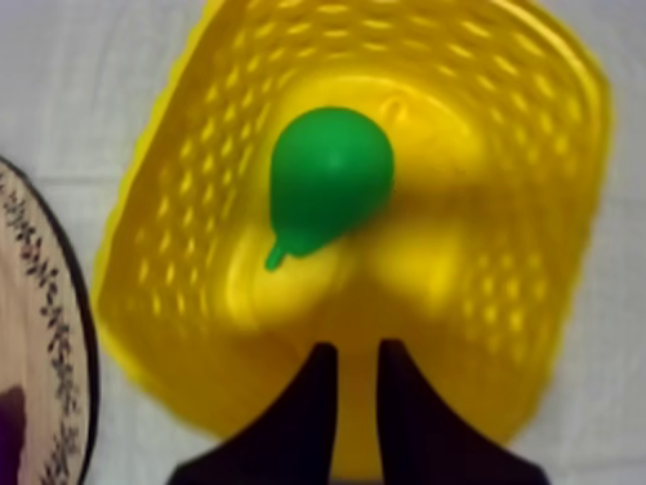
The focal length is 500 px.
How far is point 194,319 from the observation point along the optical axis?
23.7 centimetres

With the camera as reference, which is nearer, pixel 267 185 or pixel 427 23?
pixel 427 23

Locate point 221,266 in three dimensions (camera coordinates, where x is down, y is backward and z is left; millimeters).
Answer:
(13, -270, 55)

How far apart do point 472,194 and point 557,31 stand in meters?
0.114

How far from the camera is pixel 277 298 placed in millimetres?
283

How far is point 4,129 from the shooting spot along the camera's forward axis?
30.5cm

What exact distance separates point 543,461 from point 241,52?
28.8 cm

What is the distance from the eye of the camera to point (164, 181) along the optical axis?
0.205 meters

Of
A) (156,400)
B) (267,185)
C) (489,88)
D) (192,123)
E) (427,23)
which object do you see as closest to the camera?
(156,400)

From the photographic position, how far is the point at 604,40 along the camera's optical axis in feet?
0.973

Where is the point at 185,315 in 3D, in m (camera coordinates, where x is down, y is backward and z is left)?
(0.034, -0.231, 0.066)

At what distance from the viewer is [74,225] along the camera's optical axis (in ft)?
0.965

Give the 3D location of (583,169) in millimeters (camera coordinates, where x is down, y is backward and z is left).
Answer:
(-33, -197, -114)

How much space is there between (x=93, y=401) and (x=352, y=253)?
187 mm

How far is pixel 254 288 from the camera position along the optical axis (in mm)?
284

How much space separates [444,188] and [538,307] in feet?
0.353

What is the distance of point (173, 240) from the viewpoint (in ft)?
0.731

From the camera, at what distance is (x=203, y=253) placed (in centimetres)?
24.8

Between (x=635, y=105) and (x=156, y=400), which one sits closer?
(x=156, y=400)

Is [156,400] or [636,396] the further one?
[636,396]

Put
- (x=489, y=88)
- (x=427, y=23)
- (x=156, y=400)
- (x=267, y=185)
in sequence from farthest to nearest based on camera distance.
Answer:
(x=267, y=185) > (x=489, y=88) > (x=427, y=23) > (x=156, y=400)

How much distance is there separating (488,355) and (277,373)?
0.351 feet

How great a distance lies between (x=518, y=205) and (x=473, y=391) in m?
0.100
